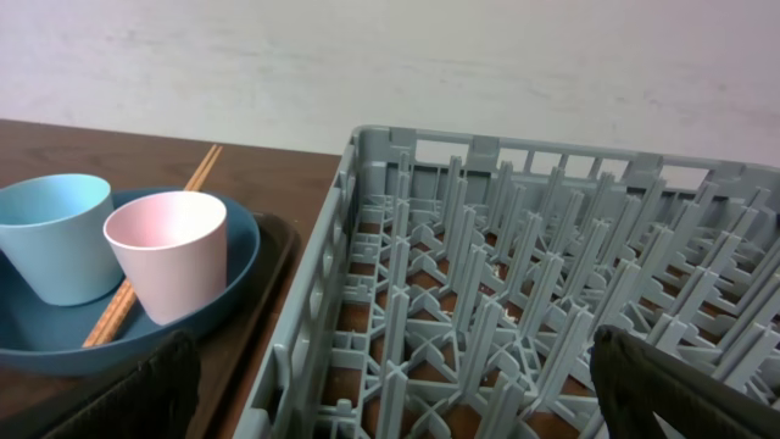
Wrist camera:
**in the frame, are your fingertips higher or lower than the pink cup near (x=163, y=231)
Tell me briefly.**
In the frame, the fingertips appear lower than the pink cup near (x=163, y=231).

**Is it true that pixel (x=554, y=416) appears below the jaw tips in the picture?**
Yes.

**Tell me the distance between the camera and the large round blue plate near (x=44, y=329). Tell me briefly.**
28.6cm or so.

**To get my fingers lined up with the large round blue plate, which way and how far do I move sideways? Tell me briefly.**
Just about 25.1cm left.

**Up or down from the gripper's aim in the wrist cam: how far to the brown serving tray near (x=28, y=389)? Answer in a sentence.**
It's 13.3cm down.

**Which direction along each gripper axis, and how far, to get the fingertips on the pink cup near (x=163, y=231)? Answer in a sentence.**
Move the gripper 17.3cm left, 6.4cm down and 19.8cm forward.

